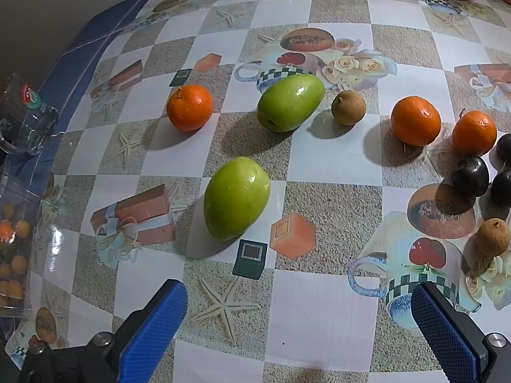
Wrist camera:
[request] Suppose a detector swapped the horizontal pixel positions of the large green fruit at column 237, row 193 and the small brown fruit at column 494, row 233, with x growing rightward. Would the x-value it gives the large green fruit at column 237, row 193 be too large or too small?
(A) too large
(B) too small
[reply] (A)
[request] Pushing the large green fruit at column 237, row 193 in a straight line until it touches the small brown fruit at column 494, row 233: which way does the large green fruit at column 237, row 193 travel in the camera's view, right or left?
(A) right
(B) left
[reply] (A)
